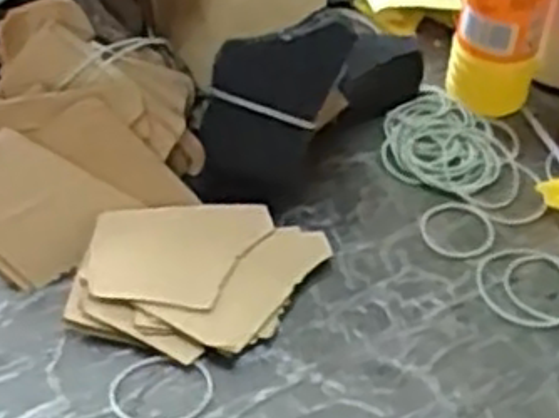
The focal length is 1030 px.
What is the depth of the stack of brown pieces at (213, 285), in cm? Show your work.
Opposite edges: (82, 258), (330, 257)
True size ≈ 13.0 cm
Size in the image = √((330 - 82)² + (258 - 257)²) = 248 px
Distance from the camera = focal length × true size / size in the image = 1030 × 13.0 / 248 = 54.0 cm
